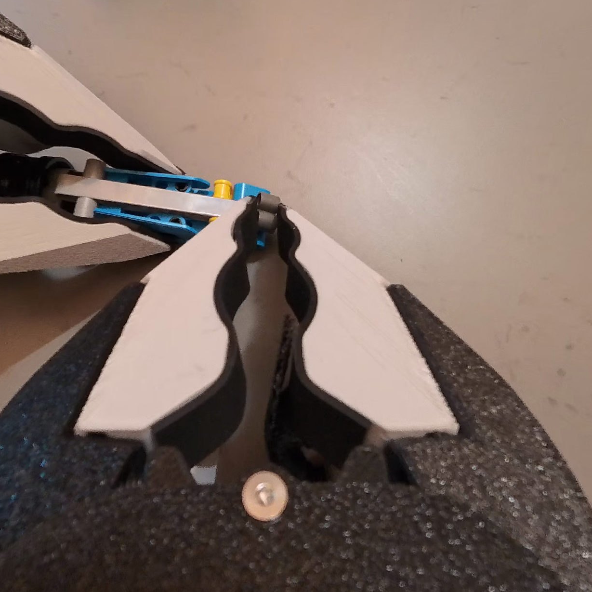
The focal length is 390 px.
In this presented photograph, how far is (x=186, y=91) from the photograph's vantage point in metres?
0.170

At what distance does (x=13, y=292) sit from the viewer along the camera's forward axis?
0.150 metres

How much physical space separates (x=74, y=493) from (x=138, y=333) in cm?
3.1

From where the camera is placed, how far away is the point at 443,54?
0.181 meters

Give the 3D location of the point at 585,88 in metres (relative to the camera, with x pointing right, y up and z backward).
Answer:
(0.135, 0.099, -0.181)

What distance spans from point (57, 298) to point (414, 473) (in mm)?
146

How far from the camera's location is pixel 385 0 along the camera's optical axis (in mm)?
185

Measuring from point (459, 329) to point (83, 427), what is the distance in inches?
5.35

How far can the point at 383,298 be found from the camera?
93 millimetres

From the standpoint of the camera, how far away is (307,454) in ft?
0.484

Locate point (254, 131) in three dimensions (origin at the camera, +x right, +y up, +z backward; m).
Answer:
(-0.019, 0.076, -0.168)

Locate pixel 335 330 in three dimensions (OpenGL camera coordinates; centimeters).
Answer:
(0.8, -0.7, -8.5)

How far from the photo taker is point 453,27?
184mm

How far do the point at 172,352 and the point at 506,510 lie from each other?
0.059m

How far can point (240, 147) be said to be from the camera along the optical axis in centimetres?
16.7

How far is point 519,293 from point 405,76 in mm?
111

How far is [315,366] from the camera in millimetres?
77
